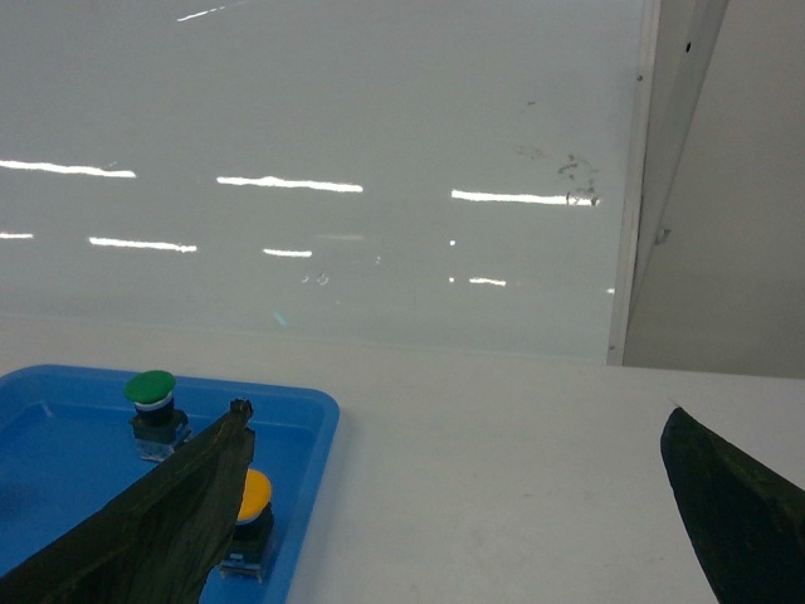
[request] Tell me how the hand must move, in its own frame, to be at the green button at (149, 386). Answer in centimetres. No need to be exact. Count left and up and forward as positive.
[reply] [+22, -18, +24]
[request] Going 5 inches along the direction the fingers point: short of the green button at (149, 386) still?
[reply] yes
